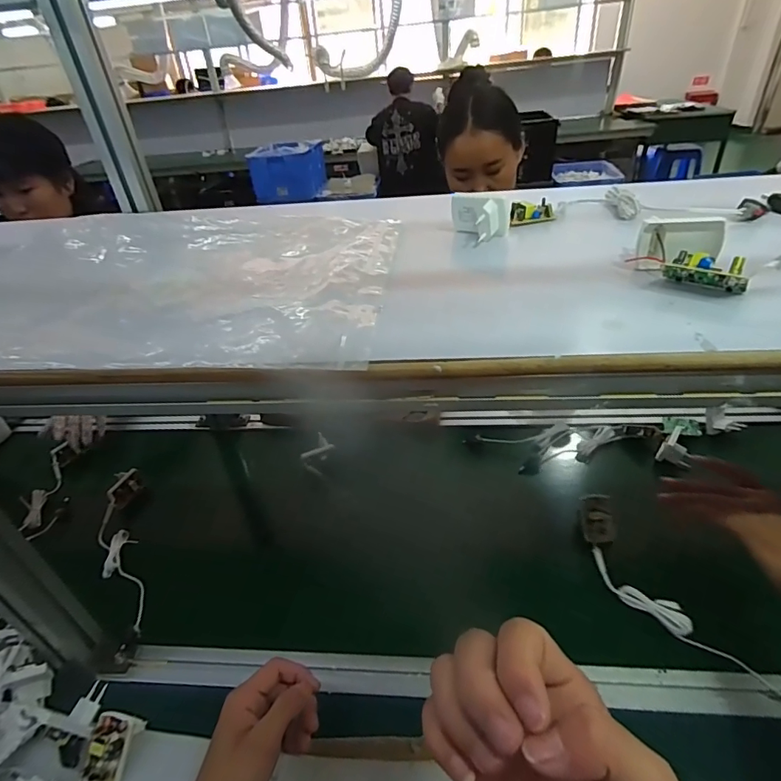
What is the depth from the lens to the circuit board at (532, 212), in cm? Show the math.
Opposite edges: (510, 216), (554, 211)
Physical span parallel to the image plane ≈ 4.8 cm
Apparent span = sqrt((554 - 510)^2 + (216 - 211)^2) = 44 px
Focal length ≈ 470 px
Depth = focal length * physical span / apparent span = 470 * 4.8 / 44 = 51.3 cm
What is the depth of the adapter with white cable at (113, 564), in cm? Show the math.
Opposite edges: (122, 471), (126, 661)
Physical span parallel to the image plane ≈ 27.3 cm
Apparent span = sqrt((126 - 122)^2 + (661 - 471)^2) = 190 px
Depth = focal length * physical span / apparent span = 470 * 27.3 / 190 = 67.5 cm
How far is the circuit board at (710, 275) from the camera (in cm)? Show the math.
Opposite edges: (661, 270), (749, 279)
Physical span parallel to the image plane ≈ 6.3 cm
Apparent span = sqrt((749 - 661)^2 + (279 - 270)^2) = 88 px
Depth = focal length * physical span / apparent span = 470 * 6.3 / 88 = 33.6 cm
